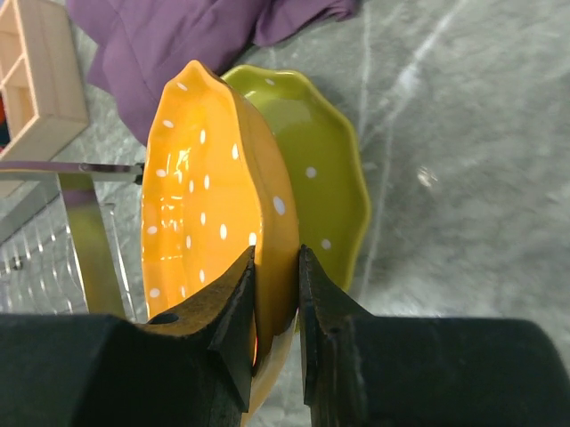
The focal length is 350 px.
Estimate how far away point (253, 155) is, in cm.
12.8
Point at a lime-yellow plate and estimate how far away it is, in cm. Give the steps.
Pixel: (317, 141)
Opposite edges: (272, 70), (358, 250)
Apparent size = √((358 − 272)² + (250 − 70)²) = 199 px
Physical size ≈ 11.8 cm
Depth = focal length × physical size / apparent size = 350 × 11.8 / 199 = 20.8 cm
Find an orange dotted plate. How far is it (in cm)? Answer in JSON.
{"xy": [218, 193], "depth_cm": 19.5}
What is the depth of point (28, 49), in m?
0.38
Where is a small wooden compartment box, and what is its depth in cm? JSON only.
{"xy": [40, 80], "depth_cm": 38.4}
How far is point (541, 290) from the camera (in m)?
0.18
